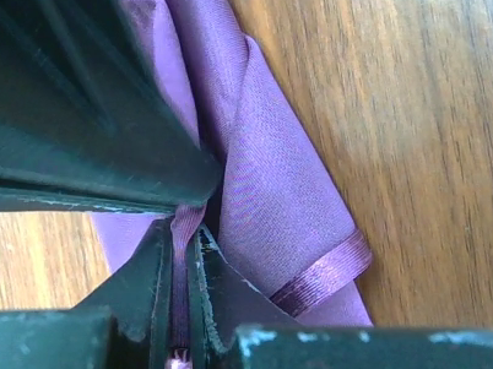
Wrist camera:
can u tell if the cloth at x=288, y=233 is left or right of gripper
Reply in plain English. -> Relative to the end effector, the cloth at x=288, y=233 falls on the right.
